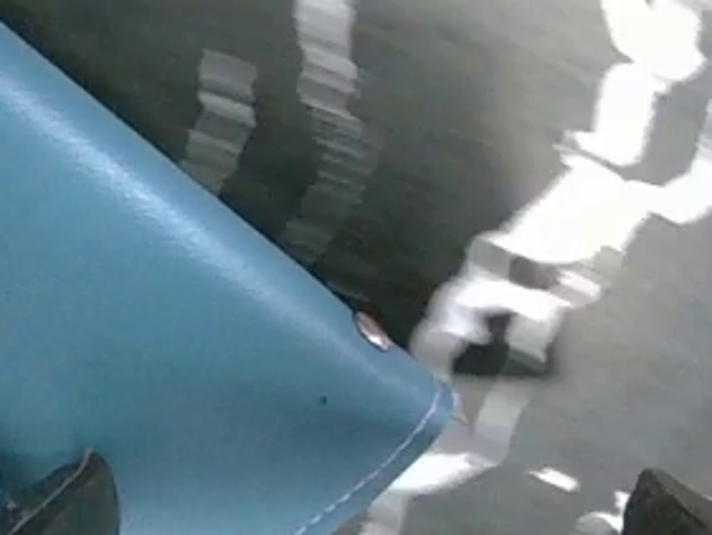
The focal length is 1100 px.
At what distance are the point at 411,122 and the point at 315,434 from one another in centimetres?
4.2

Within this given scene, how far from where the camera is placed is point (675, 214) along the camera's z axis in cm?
15.5

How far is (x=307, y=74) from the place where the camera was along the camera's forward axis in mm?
139

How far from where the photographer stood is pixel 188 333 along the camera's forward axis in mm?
135

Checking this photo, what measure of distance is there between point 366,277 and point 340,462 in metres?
0.026

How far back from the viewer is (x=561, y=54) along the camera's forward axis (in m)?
0.143

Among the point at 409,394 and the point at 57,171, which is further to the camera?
the point at 409,394

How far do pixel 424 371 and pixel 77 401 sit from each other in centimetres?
4.5

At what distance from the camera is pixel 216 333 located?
0.135 meters

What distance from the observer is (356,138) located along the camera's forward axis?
143mm

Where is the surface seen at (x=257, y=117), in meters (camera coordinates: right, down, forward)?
(-0.012, -0.019, 0.140)

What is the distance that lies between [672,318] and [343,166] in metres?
0.056

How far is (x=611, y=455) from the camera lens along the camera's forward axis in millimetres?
172

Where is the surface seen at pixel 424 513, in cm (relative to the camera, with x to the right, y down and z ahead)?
(1.1, 3.9, 17.1)

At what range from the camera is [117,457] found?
140mm

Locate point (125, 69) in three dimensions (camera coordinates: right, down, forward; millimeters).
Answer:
(-28, -24, 135)

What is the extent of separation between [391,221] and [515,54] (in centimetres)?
2.7

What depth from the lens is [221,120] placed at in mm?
140

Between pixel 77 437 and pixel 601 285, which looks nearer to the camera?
pixel 77 437

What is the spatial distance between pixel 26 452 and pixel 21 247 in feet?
0.092

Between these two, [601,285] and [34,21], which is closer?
[34,21]
